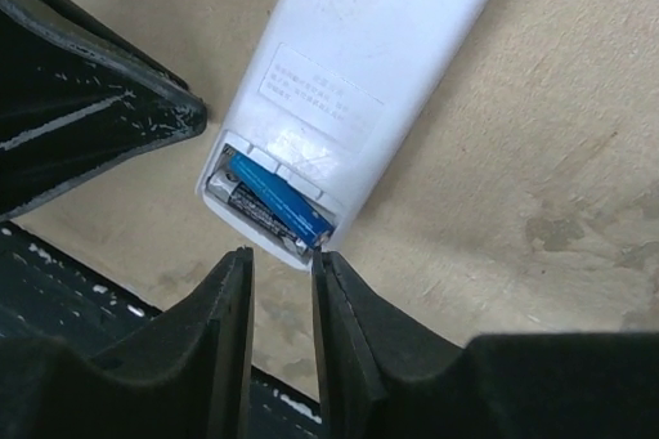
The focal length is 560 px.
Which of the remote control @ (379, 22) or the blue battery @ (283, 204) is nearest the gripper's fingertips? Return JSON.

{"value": "blue battery"}

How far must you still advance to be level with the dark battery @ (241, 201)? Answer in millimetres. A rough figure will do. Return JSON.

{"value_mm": 40}

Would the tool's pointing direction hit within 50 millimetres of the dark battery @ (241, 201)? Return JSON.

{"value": true}

